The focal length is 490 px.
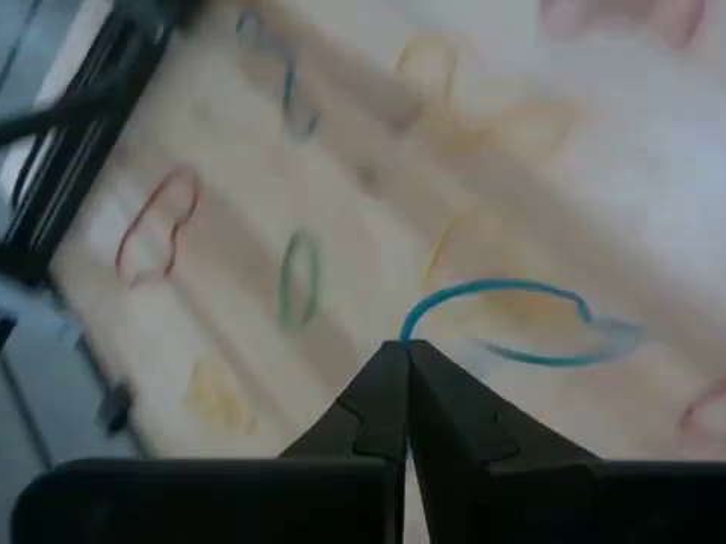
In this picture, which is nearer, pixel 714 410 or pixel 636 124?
pixel 714 410

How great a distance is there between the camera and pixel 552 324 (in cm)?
30.1

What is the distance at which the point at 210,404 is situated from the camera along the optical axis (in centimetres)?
43.1

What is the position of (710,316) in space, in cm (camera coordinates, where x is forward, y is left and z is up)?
(26.3, -18.6, -2.4)

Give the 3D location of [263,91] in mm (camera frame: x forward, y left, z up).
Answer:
(429, 87, 159)

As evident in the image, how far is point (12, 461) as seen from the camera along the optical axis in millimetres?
2057

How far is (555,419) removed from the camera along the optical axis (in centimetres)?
29.6

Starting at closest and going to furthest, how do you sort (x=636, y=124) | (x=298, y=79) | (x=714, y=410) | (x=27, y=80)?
(x=714, y=410) < (x=636, y=124) < (x=298, y=79) < (x=27, y=80)

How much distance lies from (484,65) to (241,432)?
34.2cm

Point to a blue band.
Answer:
(516, 321)

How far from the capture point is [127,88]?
50.3cm

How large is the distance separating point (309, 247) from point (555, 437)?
33.8 centimetres

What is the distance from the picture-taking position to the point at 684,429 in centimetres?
26.4

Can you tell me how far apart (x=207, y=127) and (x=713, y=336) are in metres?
0.423

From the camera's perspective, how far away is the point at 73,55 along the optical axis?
1.891 ft

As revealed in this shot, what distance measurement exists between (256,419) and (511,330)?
0.730 ft

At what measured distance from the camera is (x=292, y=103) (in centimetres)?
41.2

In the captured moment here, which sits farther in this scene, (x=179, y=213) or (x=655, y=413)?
(x=179, y=213)
